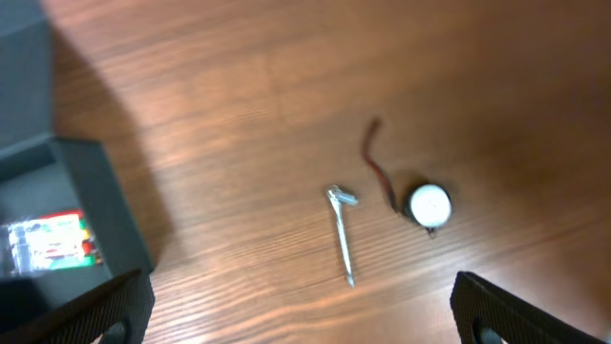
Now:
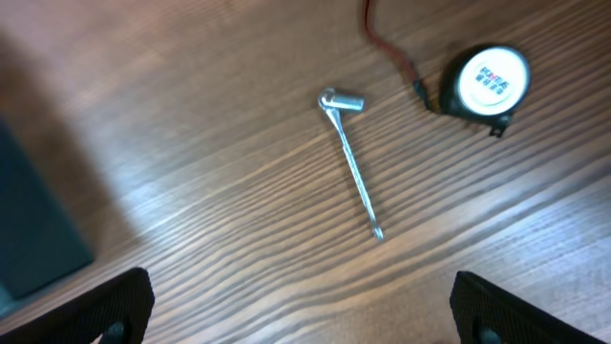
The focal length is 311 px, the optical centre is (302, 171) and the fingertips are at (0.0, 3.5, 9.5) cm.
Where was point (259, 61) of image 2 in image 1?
[295, 159]
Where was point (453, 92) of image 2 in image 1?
[409, 208]
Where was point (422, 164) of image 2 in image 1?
[386, 244]
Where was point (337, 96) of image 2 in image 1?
[340, 193]
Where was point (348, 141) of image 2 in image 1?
[342, 220]
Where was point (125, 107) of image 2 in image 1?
[199, 170]
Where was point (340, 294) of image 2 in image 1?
[319, 318]
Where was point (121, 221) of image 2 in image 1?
[179, 245]
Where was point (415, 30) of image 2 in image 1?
[393, 160]
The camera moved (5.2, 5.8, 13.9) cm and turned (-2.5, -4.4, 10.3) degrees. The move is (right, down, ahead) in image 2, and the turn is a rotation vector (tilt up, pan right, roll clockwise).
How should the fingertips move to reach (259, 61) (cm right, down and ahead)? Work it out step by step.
In image 1: (295, 159)
Lens distortion: small
Corrected for the turn = (295, 159) rotated by (2.5, 4.4, -10.3) degrees = (316, 145)
Disparity in y = 145 − 61 = 84 px
Pixels from centre = 145 − 171 = -26 px
Depth = (focal length × move down − pixels from centre × move ahead) ÷ disparity = (311 × 5.8 − (-26) × 13.9) ÷ 84 = (1803.8 − (-361.4)) ÷ 84 = 2165.2 ÷ 84 = 25.8 cm
Right of the camera = (x − centre x) × depth ÷ focal length = (259 − 302) × 25.8 ÷ 311 = -3.6 cm
Down from the camera = (y − centre y) × depth ÷ focal length = (61 − 171) × 25.8 ÷ 311 = -9.1 cm
From the fingertips = (right, down, depth) − fingertips = (-3.6, -9.1, 25.8) − (0.0, 3.5, 9.5) = (-3.6, -12.6, 16.3) cm
Between the fingers? no
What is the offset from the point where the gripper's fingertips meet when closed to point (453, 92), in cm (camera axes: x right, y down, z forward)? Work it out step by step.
In image 1: (409, 208)
Lens distortion: small
Corrected for the turn = (409, 208) rotated by (2.5, 4.4, -10.3) degrees = (440, 173)
Disparity in y = 173 − 92 = 81 px
Pixels from centre = 173 − 171 = 2 px
Depth = (focal length × move down − pixels from centre × move ahead) ÷ disparity = (311 × 5.8 − 2 × 13.9) ÷ 81 = (1803.8 − 27.8) ÷ 81 = 1776 ÷ 81 = 21.9 cm
Right of the camera ≈ 10.8 cm
Down from the camera ≈ -5.6 cm
From the fingertips = (right, down, depth) − fingertips = (10.8, -5.6, 21.9) − (0.0, 3.5, 9.5) = (10.8, -9.1, 12.4) cm
Between the fingers? no
